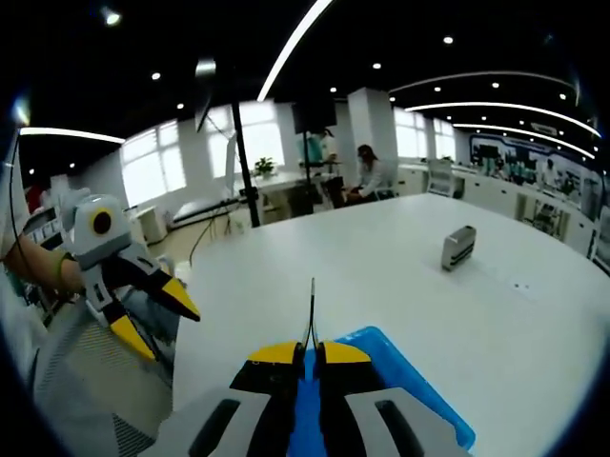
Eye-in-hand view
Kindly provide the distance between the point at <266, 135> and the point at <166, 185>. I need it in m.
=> 2.32 meters
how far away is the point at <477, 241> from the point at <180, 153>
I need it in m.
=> 4.45 meters
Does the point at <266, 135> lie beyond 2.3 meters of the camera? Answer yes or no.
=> Yes
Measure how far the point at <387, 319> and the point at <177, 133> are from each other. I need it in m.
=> 4.50 meters
